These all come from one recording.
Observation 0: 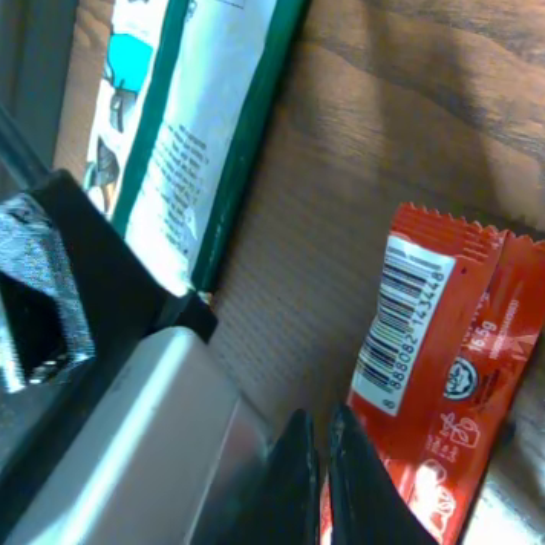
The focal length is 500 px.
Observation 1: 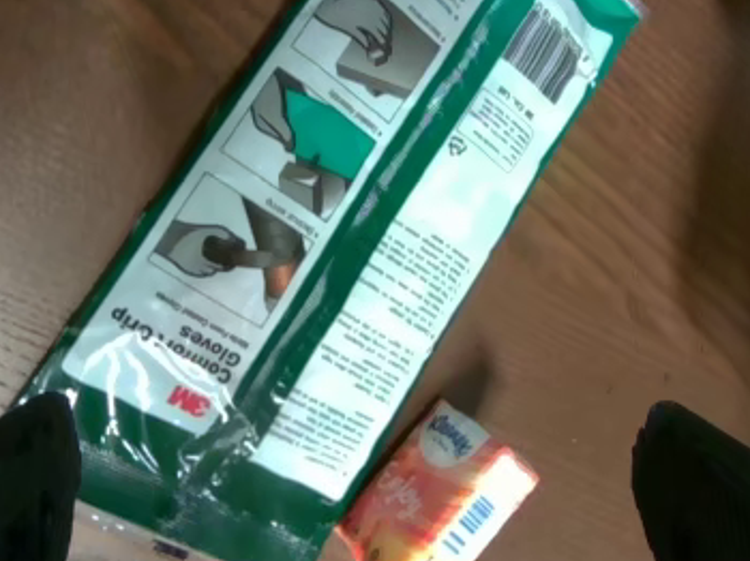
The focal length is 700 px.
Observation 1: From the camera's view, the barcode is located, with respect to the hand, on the right.
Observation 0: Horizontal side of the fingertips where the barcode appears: right
